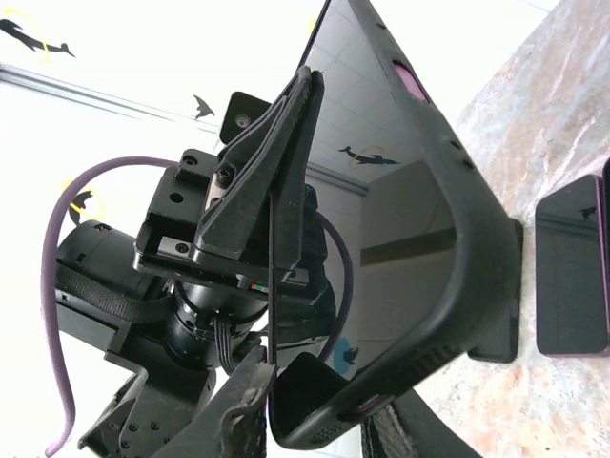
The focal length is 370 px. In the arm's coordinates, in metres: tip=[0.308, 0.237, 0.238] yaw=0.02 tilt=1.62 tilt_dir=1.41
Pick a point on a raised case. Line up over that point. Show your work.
Raised case: at (457, 248)
Going straight down, the gripper lands at: (316, 366)
Offset right in the picture ≈ 0.045 m
Offset up in the picture ≈ -0.029 m (measured in the arm's xy plane; from this camera angle, the point appears above the landing spot)
Picture right, in the arm's axes = (cos(yaw), sin(yaw)) = (cos(0.02), sin(0.02)) = (1.000, 0.020)
Picture up, in the arm's axes = (-sin(yaw), cos(yaw)) = (-0.020, 1.000)
Move = offset right × picture right + offset up × picture up = 0.045 × (1.000, 0.020) + (-0.029) × (-0.020, 1.000) = (0.046, -0.028) m
Target = tip + move = (0.308, 0.237) + (0.046, -0.028) = (0.354, 0.209) m
Distance to move = √(0.046² + (-0.028)²) = 0.054 m
Lined up to begin with (within 0.02 m)? 0.054 ≥ 0.02, so no
